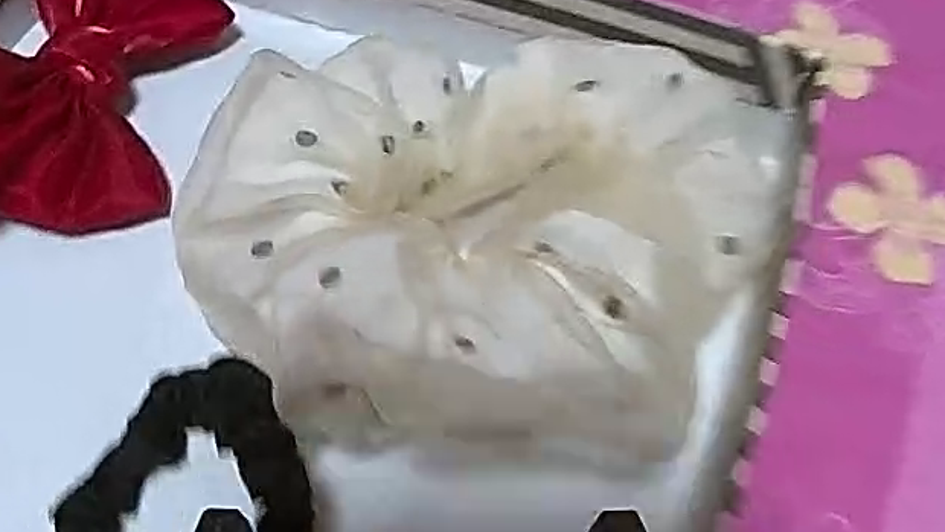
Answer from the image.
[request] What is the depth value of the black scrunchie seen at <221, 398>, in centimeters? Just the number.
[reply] 19.0
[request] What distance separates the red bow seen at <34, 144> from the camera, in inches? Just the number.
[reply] 8.5
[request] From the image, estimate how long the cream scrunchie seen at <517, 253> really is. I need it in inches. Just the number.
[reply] 5.0
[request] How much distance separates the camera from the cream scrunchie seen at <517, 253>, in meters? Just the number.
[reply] 0.174
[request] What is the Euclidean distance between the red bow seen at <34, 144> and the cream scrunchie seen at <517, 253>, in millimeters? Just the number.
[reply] 124
